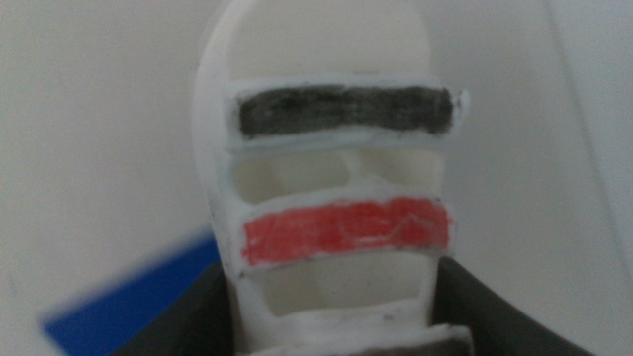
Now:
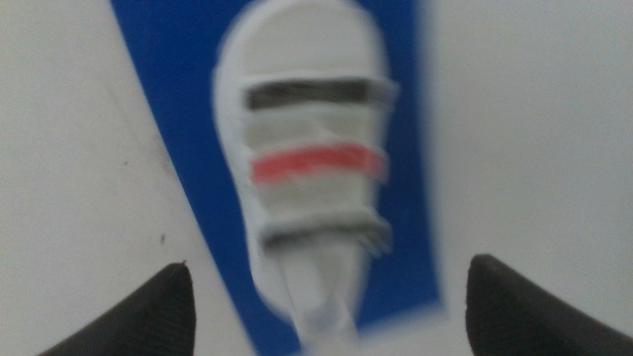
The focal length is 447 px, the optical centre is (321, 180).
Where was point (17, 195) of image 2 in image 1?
out of view
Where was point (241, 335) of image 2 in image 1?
out of view
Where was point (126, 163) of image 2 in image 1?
out of view
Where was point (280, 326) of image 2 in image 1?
out of view
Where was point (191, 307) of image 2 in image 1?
on the gripper
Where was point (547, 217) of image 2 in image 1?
out of view
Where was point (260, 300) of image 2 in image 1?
out of view
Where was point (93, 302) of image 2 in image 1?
out of view
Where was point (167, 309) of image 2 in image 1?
on the gripper
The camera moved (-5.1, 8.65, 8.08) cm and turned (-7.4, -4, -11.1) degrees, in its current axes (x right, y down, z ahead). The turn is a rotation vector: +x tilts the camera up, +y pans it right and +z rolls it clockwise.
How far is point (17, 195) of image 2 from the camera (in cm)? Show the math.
Match in image 1: out of view, so can't triangulate
Estimated depth ≈ 17.3 cm
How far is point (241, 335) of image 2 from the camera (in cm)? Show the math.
Match in image 1: out of view, so can't triangulate
Estimated depth ≈ 22.0 cm
